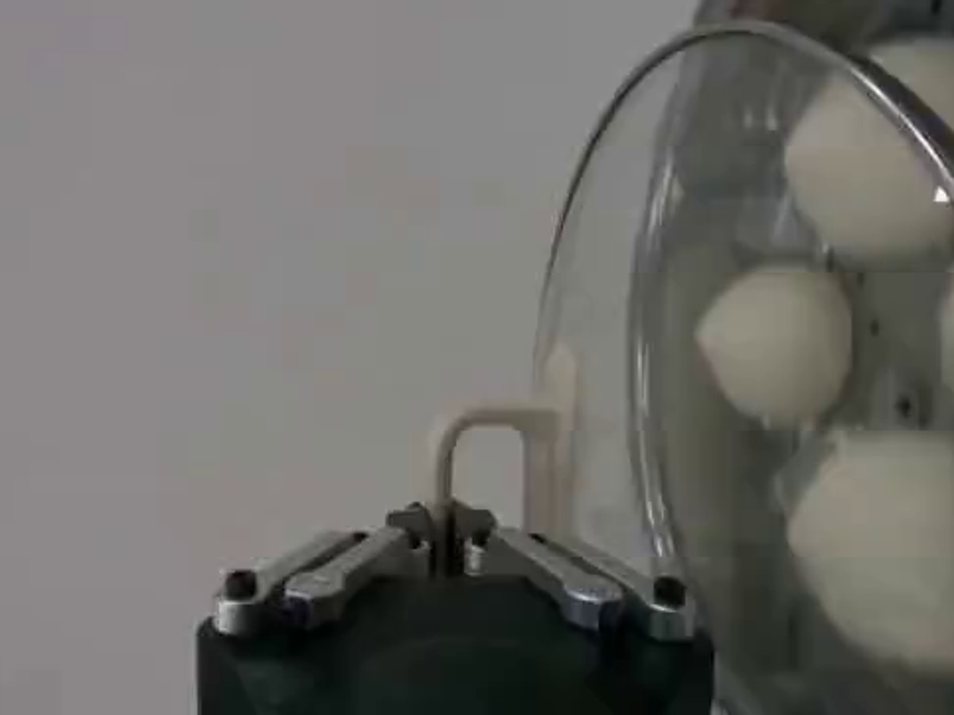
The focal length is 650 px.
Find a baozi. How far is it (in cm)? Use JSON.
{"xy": [781, 340], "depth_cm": 28.5}
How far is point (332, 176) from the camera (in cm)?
53.1
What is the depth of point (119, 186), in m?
0.536
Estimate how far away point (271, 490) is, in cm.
56.2
